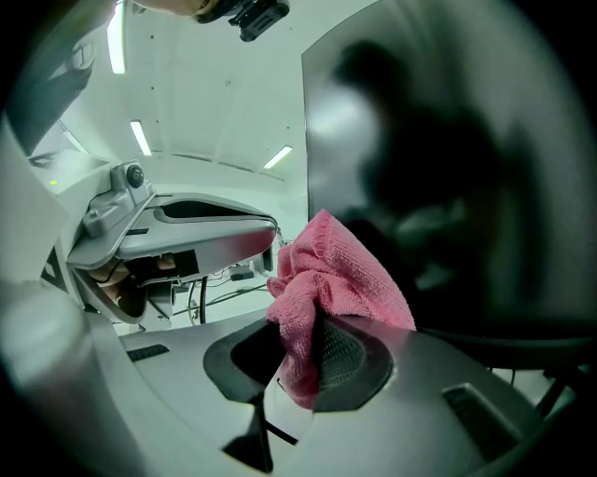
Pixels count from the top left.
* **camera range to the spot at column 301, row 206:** 15 feet.
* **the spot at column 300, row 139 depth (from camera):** 10 feet.
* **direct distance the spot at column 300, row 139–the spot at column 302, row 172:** 4 feet.
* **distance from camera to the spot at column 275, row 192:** 16 feet.
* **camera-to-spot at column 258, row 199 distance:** 14 feet.
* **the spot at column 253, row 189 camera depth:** 14 feet.
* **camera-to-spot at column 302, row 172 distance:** 14 feet.
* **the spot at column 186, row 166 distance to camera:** 10 feet.
